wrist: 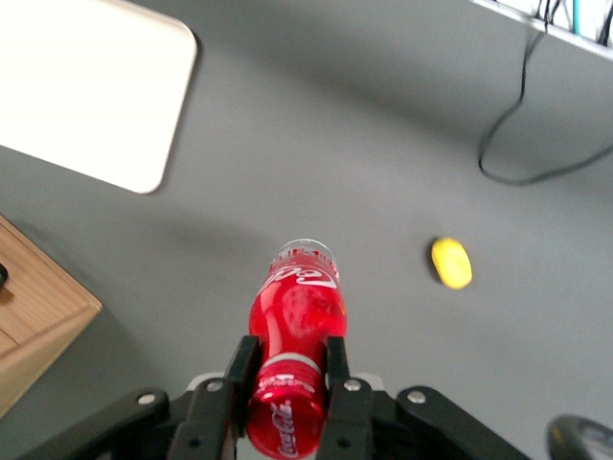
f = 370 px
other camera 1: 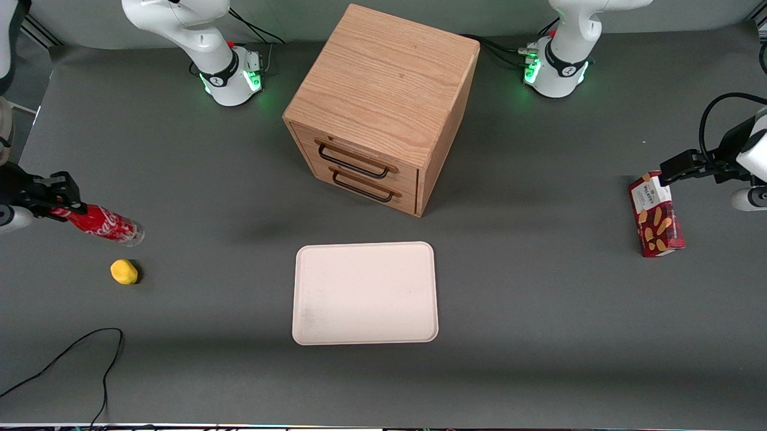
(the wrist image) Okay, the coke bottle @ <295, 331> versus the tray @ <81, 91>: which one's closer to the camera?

coke bottle

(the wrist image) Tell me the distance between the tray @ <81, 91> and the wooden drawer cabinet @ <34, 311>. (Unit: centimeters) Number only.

33.9

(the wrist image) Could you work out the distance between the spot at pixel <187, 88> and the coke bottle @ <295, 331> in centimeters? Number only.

53.6

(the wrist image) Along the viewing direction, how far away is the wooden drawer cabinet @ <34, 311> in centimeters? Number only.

51.7

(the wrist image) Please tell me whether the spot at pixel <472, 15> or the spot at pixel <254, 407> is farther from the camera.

spot at pixel <472, 15>

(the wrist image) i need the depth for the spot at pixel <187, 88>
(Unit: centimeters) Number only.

57.0

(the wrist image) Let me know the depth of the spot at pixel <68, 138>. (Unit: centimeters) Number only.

58.3

